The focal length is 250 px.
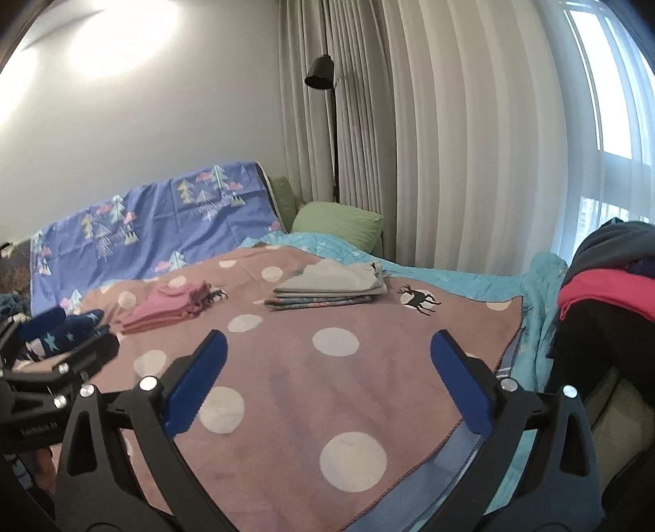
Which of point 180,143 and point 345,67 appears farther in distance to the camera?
point 180,143

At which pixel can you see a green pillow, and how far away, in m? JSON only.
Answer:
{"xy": [340, 225], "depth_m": 1.002}

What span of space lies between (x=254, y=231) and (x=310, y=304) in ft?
2.654

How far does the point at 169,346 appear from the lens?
0.373 meters

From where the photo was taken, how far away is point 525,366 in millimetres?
217

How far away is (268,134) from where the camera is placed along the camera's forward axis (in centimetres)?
147.3

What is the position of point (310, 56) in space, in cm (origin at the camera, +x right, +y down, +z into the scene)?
(-9.6, -115.5, 107.8)

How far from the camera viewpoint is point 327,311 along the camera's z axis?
1.414ft

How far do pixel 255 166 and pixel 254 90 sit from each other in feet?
1.974

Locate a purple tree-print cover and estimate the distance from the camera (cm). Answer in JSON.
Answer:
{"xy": [143, 229], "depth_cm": 95.8}

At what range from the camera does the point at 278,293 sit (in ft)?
1.628

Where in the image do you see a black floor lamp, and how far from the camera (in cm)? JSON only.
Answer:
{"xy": [324, 74], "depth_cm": 81.3}

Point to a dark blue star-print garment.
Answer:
[62,332]

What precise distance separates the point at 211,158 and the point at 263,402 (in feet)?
4.627

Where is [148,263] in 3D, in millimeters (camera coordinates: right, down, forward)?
(-824, 20, 942)

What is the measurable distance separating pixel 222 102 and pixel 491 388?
1.704 m

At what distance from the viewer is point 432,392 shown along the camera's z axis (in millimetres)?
255

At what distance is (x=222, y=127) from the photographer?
4.184 feet

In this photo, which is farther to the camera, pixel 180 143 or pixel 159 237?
pixel 180 143

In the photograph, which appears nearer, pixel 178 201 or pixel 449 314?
pixel 449 314

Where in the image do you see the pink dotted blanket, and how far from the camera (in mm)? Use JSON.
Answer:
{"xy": [328, 389], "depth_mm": 282}

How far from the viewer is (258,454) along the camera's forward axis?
7.96 inches
